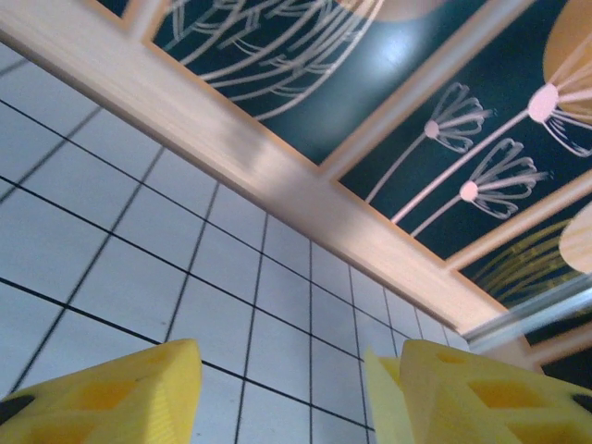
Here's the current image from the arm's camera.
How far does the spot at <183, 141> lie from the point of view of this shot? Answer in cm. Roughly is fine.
58 cm.
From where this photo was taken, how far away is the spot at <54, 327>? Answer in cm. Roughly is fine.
32 cm.
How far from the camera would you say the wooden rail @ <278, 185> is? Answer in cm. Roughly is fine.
63 cm.
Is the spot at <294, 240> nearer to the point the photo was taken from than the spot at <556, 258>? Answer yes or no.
Yes.
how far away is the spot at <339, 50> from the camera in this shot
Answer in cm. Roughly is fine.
50 cm.
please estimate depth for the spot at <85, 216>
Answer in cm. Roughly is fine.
40 cm.
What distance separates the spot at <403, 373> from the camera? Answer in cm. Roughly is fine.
9 cm.
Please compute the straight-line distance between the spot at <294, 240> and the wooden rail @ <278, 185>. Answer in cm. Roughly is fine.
10 cm.
